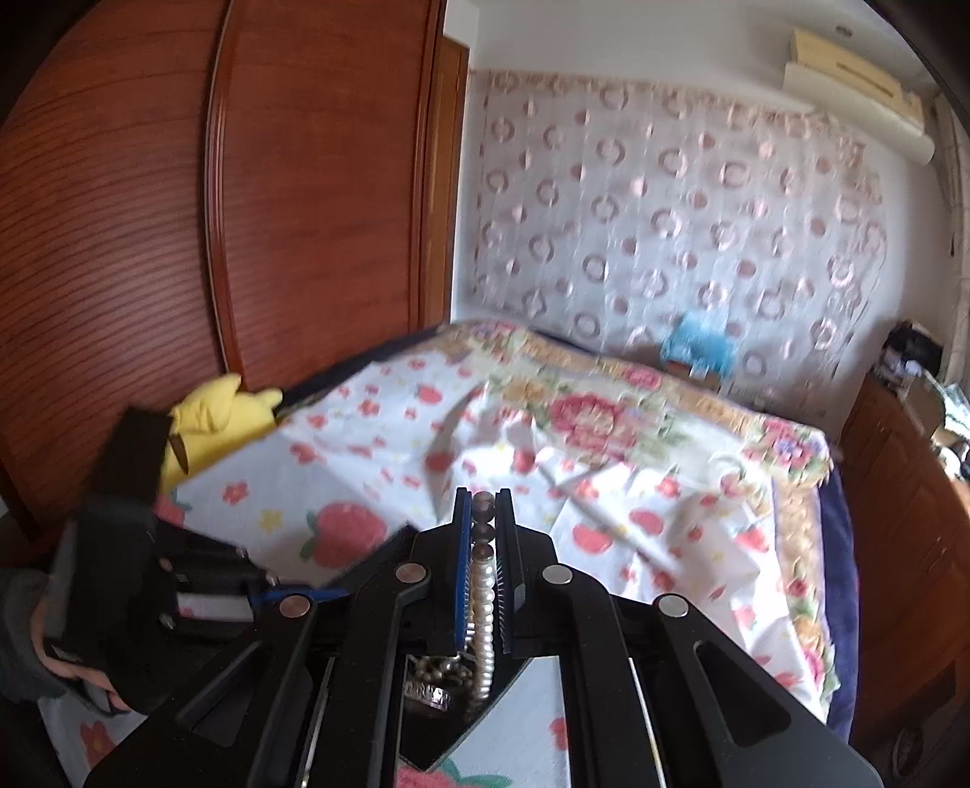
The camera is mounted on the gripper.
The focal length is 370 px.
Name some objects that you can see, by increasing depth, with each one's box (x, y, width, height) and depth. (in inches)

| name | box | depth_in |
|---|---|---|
| silver bracelet | [404, 678, 49, 37] | 6.1 |
| yellow plush toy | [162, 374, 121, 118] | 20.6 |
| wooden cabinet | [205, 0, 238, 390] | 30.0 |
| patterned curtain | [459, 72, 428, 349] | 65.1 |

